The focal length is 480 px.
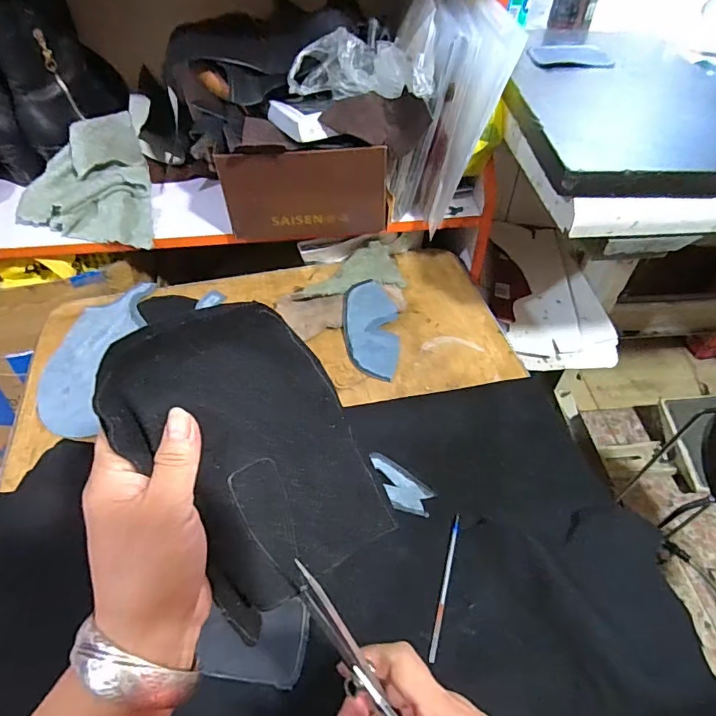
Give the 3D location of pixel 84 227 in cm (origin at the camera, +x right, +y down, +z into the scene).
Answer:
(-38.8, -18.4, 67.7)

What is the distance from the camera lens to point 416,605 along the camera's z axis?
0.415 metres

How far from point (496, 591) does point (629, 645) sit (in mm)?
108

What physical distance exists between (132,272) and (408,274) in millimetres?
421

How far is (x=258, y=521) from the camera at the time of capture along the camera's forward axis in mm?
252

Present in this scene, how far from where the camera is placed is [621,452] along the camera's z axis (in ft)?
3.610

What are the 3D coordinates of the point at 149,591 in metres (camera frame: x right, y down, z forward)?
(-0.090, 0.101, 0.207)

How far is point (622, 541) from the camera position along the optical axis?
44.5 cm

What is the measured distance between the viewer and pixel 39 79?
649mm

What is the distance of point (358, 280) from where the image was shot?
0.676 m

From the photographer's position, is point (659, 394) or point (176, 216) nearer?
point (176, 216)

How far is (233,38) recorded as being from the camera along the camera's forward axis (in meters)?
0.734

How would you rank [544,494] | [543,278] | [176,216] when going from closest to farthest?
[544,494], [176,216], [543,278]

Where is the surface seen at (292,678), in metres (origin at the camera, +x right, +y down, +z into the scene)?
(-0.052, 0.255, 0.379)

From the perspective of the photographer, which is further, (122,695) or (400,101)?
(400,101)

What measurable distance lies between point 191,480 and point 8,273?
0.672 meters

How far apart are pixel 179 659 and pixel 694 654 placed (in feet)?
1.380

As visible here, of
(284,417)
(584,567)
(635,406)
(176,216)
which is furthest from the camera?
(635,406)

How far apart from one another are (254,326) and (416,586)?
285mm

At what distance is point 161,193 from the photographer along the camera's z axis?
73.4 centimetres

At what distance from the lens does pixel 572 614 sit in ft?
1.326

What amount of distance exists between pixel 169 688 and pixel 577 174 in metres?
0.483
